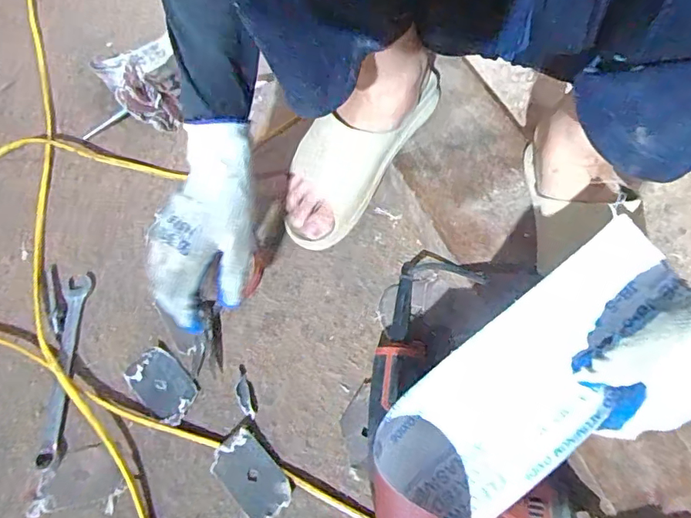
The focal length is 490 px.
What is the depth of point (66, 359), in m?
0.470
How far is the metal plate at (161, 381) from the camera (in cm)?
46.5
